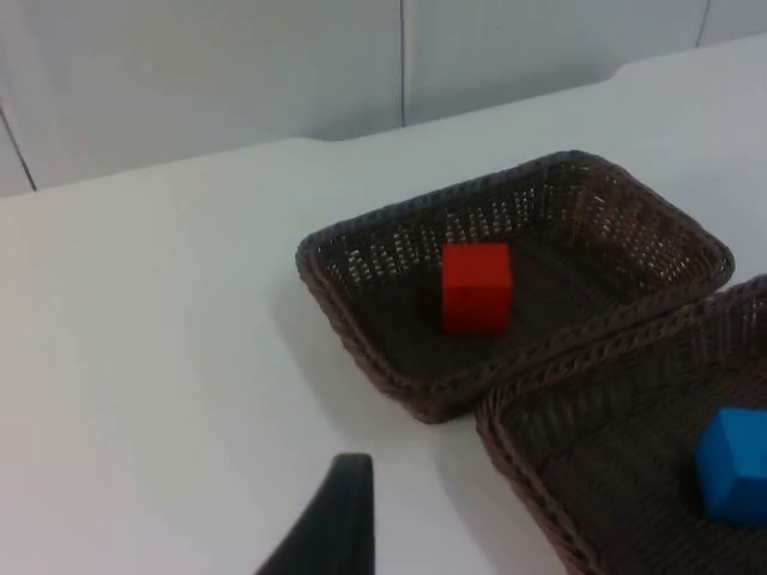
Please determine how far apart the red cube at (476, 284) and the blue cube at (732, 465) are. In centimeters, please.

19.7

I'm about to grab the red cube at (476, 284). How wide is it, in centimeters?

5.0

Depth reading at the red cube at (476, 284), in centimeters?

52.2

Please report the distance between the lens and the blue cube at (732, 465). In centimeters, please.

42.1

